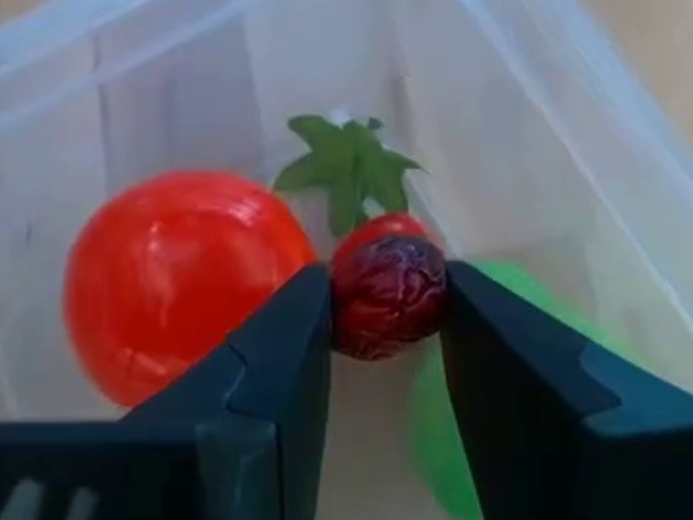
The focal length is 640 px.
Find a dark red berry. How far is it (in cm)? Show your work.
Pixel: (387, 277)
Edge pixels: (388, 238), (388, 356)
Span in pixels = 356 − 238 = 118 px
True span ≈ 1.8 cm
Depth = focal length × true span / span in pixels = 640 × 1.8 / 118 = 9.8 cm
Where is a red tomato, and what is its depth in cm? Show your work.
Pixel: (187, 250)
Edge pixels: (72, 344), (268, 193)
Span in pixels = √((268 − 72)² + (344 − 193)²) = 247 px
True span ≈ 4.9 cm
Depth = focal length × true span / span in pixels = 640 × 4.9 / 247 = 12.7 cm
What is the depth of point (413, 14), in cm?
18.9
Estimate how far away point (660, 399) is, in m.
0.06
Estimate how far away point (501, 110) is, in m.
0.18
